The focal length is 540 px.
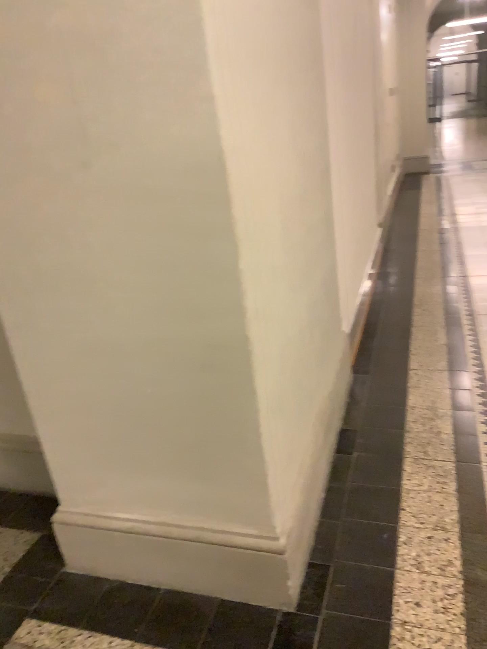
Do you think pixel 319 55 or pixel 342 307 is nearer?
pixel 319 55

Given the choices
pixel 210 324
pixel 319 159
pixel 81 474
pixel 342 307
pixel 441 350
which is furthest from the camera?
pixel 342 307

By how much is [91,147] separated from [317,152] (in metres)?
1.76

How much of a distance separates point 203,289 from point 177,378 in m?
0.28

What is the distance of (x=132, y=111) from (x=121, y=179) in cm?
16

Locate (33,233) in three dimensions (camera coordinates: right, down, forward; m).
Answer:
(-0.55, -0.22, 1.42)

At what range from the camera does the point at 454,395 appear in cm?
267

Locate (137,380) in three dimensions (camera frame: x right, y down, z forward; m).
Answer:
(-0.30, 0.18, 1.52)

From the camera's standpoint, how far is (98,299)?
4.74 feet

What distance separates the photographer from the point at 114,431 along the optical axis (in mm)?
1621

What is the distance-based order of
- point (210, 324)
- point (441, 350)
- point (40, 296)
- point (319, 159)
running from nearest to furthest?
point (210, 324) < point (40, 296) < point (319, 159) < point (441, 350)

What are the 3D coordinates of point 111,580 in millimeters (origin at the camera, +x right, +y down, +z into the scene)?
(-445, 897, 1840)

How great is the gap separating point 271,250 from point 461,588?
47.7 inches

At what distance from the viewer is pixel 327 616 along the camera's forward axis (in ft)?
5.29

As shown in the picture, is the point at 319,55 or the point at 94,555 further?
the point at 319,55

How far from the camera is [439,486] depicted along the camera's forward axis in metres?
2.06

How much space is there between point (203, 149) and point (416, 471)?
1563 millimetres

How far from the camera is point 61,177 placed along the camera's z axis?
1.33 meters

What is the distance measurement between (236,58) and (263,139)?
1.06ft

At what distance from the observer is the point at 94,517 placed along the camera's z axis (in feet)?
5.85

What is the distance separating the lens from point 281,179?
1.96 metres

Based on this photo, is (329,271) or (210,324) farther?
(329,271)

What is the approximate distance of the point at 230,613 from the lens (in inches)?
65.5
